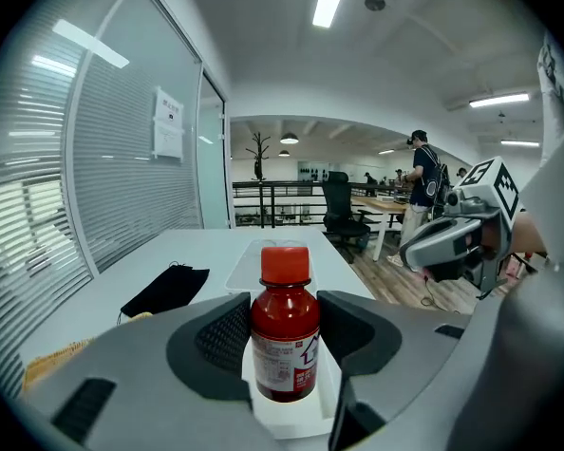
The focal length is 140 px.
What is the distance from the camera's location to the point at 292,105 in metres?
1.914

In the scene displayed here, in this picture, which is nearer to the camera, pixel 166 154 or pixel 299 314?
pixel 299 314

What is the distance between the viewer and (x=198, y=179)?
122.9 centimetres

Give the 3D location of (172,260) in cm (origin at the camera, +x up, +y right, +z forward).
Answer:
(-14.2, -43.8, 48.6)

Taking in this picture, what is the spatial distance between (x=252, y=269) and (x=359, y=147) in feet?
17.198

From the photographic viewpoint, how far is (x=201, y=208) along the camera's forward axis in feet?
4.312

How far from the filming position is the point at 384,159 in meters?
4.189

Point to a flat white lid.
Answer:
(282, 416)

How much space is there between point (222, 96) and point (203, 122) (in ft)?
2.626

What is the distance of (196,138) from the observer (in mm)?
1083

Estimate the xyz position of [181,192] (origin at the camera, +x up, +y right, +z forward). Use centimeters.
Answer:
(26.2, -79.2, 98.7)

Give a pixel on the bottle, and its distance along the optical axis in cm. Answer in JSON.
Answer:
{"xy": [285, 328], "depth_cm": 7.0}

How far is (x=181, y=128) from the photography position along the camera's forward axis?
0.857 m

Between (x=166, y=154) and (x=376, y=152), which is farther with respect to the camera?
(x=376, y=152)

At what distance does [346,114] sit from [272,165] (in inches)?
98.05

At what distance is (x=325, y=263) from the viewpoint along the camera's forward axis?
507 millimetres

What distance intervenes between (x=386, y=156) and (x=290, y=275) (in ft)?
19.813

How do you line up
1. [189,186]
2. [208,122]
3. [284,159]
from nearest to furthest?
[189,186], [208,122], [284,159]

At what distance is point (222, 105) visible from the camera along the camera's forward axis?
1695 millimetres
